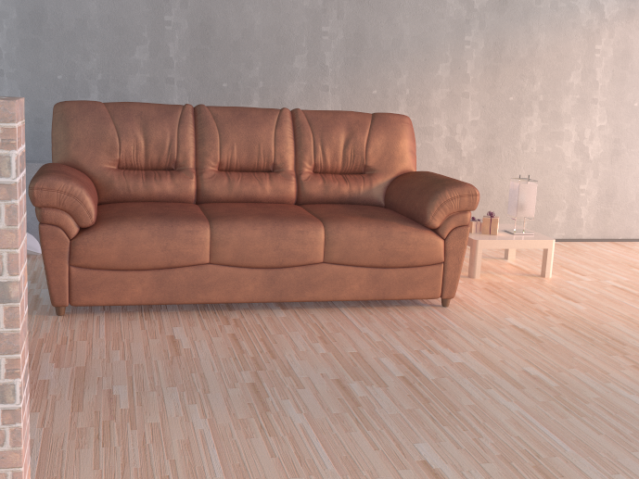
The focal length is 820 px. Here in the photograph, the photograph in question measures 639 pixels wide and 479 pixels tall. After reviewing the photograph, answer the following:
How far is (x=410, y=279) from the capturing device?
418 centimetres

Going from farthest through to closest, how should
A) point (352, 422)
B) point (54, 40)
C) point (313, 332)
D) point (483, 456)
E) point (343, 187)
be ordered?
1. point (54, 40)
2. point (343, 187)
3. point (313, 332)
4. point (352, 422)
5. point (483, 456)

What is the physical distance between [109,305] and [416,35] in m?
3.07

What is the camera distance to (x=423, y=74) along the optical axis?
229 inches

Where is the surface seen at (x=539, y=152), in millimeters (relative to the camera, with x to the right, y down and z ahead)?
(1647, -653, 6156)

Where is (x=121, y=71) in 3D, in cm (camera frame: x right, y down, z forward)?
(-128, -108, 530)

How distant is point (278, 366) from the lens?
129 inches

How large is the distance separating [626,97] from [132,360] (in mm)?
4561

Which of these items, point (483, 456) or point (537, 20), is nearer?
point (483, 456)

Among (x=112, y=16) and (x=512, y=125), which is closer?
(x=112, y=16)

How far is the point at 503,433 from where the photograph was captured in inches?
109

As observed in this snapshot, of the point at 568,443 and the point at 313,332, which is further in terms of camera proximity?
the point at 313,332

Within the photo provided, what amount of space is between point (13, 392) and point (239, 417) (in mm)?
1018

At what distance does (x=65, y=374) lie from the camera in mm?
3085

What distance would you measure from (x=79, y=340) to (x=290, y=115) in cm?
188

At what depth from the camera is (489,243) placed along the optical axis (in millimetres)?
4943

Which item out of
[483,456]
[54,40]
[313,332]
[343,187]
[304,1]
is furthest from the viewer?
[304,1]

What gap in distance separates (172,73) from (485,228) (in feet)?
7.41

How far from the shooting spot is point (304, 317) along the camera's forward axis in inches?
157

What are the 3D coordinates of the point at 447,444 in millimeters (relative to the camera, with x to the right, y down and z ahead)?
(412, 660, 2654)

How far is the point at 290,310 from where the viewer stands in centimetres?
408

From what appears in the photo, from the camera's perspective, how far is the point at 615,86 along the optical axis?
6208 millimetres

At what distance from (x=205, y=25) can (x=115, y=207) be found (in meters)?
1.75
